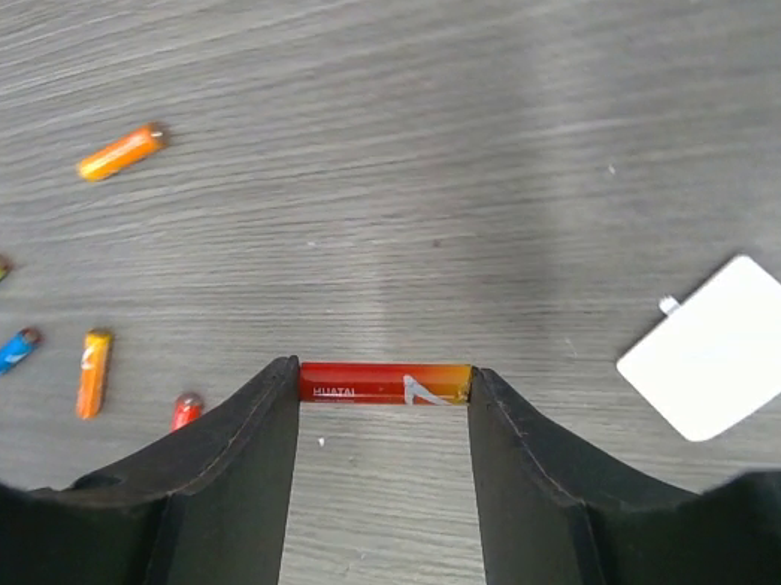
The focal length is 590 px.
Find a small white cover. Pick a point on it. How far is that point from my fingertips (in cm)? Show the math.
Where the fingertips would meet: at (384, 380), depth ≈ 14.9 cm
Small white cover: at (742, 339), depth ≈ 16.4 cm
Forward = object depth - fingertip depth = 16.4 - 14.9 = 1.5 cm
Right of the fingertips ≈ 10.1 cm
Down from the fingertips ≈ -1.0 cm
Total distance = sqrt(forward^2 + right^2 + down^2) = sqrt(1.5^2 + 10.1^2 + (-1.0)^2) = 10.3 cm
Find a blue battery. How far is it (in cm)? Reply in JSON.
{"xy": [26, 341], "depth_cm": 27.8}
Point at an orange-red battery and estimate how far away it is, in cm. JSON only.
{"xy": [371, 384], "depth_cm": 14.5}
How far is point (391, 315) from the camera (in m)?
0.209
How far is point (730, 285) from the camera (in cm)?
16.3
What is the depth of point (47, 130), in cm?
25.8
